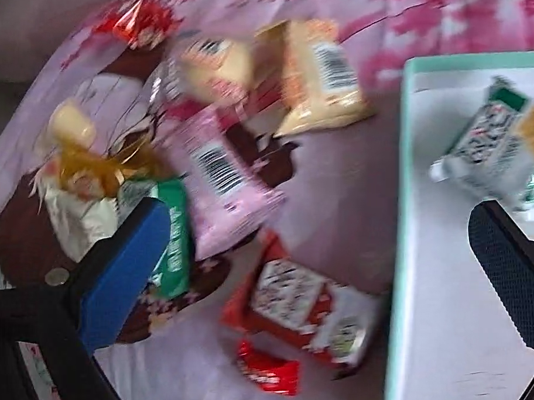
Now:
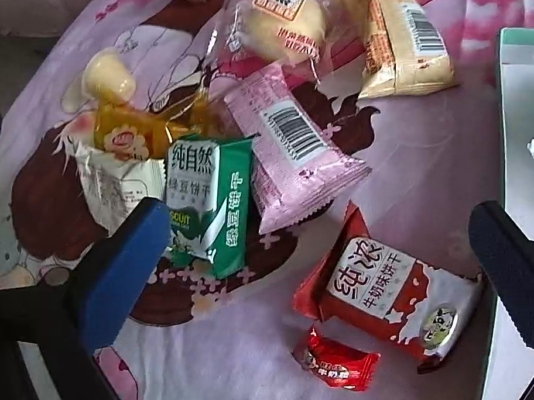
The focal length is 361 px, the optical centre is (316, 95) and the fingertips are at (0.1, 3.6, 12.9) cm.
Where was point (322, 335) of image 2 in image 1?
[252, 346]
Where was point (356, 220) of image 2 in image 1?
[275, 245]
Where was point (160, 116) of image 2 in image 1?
[113, 159]
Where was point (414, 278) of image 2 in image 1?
[324, 294]
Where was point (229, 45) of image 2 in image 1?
[169, 93]
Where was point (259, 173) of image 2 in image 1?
[192, 207]
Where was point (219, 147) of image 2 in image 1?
[157, 186]
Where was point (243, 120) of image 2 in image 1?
[178, 161]
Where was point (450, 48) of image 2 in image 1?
[365, 81]
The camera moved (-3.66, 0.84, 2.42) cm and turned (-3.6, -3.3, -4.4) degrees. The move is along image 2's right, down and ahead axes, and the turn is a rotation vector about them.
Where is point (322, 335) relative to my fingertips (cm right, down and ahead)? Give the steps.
Match in image 1: (252, 346)
Lens distortion: too large to triangulate
Depth ≈ 14.9 cm
Right of the camera ≈ 0.3 cm
Down from the camera ≈ 11.8 cm
From the fingertips = (right, down, depth) - fingertips = (0.3, 11.8, 14.9) - (0.1, 3.6, 12.9) = (0.2, 8.2, 2.0) cm
If I closed now, would that point be between the fingertips? no
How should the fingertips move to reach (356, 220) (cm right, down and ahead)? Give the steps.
Match in image 1: (275, 245)
Lens distortion: too large to triangulate
Depth ≈ 16.7 cm
Right of the camera ≈ 1.9 cm
Down from the camera ≈ 6.0 cm
From the fingertips = (right, down, depth) - fingertips = (1.9, 6.0, 16.7) - (0.1, 3.6, 12.9) = (1.8, 2.4, 3.8) cm
If I closed now, would that point be between the fingertips? no
